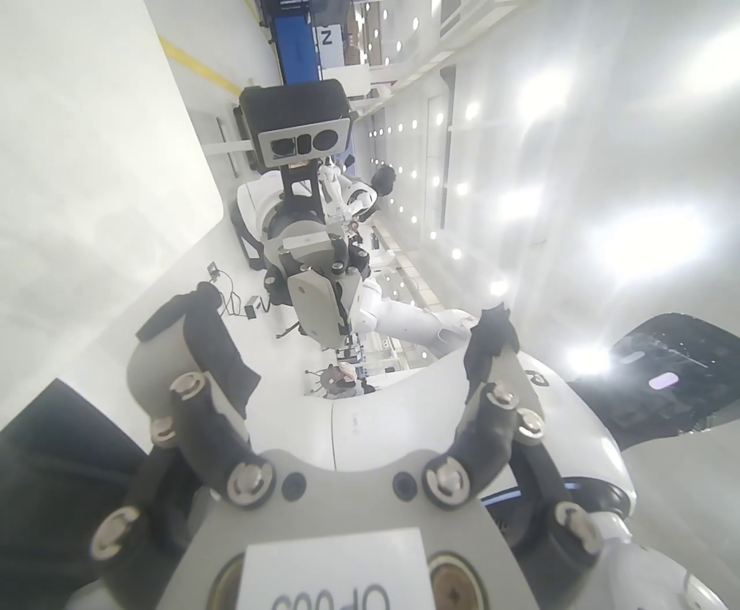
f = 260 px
- farther from camera (the point at <484, 101> vs the point at <208, 111>): the point at <484, 101>
- depth reading for the point at <54, 391>: 0.51 m
- more distant of the point at <653, 212> / the point at <65, 145>: the point at <653, 212>
